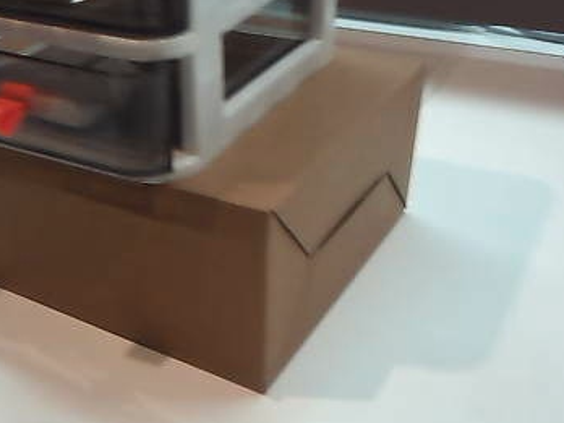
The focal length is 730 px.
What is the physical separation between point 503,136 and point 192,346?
0.303 meters

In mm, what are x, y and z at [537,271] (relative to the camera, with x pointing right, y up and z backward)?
(128, -31, -388)

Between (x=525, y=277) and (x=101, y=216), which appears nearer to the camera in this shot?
(x=101, y=216)

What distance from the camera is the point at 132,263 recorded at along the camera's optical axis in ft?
0.994

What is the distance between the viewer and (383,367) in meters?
0.324

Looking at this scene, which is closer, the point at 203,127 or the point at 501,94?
the point at 203,127

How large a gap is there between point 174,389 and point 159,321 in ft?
0.098

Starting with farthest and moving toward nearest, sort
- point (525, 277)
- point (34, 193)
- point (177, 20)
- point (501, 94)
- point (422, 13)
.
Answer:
1. point (422, 13)
2. point (501, 94)
3. point (525, 277)
4. point (34, 193)
5. point (177, 20)

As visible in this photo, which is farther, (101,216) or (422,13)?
(422,13)

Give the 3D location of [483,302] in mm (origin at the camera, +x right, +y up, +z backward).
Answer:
(97, -44, -366)

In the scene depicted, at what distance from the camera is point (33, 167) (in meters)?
0.304

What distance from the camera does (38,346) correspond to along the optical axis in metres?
0.330

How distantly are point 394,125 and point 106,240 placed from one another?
0.500 ft

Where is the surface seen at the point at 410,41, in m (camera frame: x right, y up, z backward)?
(0.115, 0.152, -0.689)

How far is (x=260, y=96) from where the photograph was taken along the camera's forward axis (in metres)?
0.321

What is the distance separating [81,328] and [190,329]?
6.7 centimetres

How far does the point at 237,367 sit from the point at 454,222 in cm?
17.9

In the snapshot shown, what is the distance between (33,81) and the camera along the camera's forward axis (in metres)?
0.267

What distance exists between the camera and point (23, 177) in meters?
0.311

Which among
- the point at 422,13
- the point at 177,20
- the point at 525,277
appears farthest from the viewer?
the point at 422,13

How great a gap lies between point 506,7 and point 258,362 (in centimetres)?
46.9

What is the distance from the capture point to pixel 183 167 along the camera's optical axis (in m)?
0.275

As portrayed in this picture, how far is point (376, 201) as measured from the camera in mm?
378
